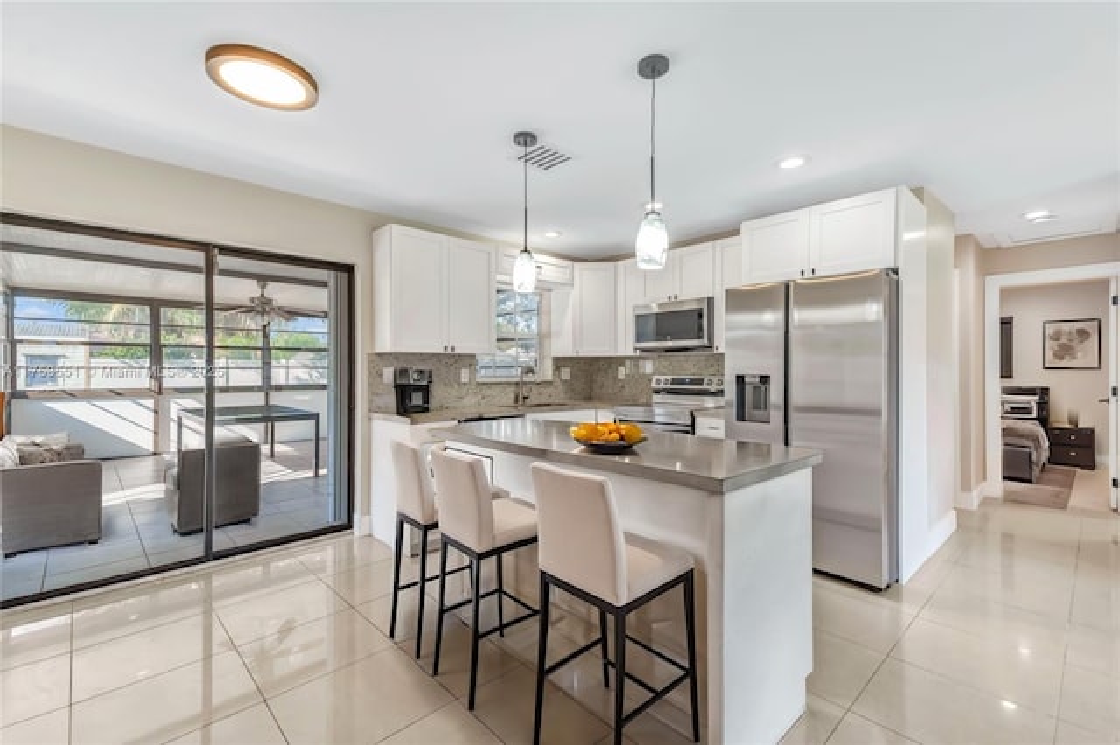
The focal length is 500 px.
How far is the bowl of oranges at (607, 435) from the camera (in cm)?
215.0
